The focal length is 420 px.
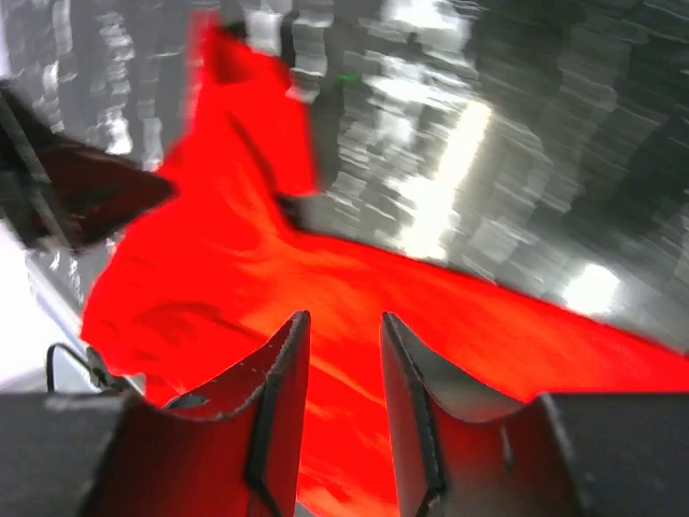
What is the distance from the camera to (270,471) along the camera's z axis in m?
0.074

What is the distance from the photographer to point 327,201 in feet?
0.836

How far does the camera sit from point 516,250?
0.196m

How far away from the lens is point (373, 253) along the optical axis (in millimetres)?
245

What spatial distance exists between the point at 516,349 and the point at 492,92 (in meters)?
0.121

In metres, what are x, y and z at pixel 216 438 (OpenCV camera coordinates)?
(-0.015, 0.020, 0.047)

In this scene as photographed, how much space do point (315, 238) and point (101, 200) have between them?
0.135m

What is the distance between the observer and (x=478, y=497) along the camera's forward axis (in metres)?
0.050

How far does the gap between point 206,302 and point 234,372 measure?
0.277 m

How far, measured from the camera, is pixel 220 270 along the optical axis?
0.333 meters

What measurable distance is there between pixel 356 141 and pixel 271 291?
5.06 inches

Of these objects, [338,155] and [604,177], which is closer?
[604,177]

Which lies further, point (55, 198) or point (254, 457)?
point (55, 198)

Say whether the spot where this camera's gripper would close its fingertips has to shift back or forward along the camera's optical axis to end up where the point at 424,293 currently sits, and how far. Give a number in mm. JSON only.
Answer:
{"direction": "forward", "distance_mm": 82}

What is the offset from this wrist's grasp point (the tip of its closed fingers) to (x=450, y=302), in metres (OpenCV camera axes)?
(0.056, 0.001, 0.074)

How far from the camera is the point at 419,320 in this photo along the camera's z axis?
238mm

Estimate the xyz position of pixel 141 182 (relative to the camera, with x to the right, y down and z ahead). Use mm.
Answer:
(-137, -53, 277)

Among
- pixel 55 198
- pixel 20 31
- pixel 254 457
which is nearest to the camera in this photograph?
pixel 254 457

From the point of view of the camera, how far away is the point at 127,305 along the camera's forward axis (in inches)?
15.38

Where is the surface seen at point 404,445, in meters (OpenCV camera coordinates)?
(0.012, 0.038, 0.089)

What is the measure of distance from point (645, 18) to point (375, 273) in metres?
0.162

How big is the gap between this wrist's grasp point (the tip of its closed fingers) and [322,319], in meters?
0.134

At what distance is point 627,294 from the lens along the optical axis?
0.174 metres

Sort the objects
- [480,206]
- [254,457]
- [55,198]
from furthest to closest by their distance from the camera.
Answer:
1. [55,198]
2. [480,206]
3. [254,457]

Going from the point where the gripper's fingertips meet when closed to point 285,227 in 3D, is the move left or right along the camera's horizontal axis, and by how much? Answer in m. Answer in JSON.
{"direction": "left", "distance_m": 0.039}

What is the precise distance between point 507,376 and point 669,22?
0.521 feet

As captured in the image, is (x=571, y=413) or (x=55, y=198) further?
(x=55, y=198)
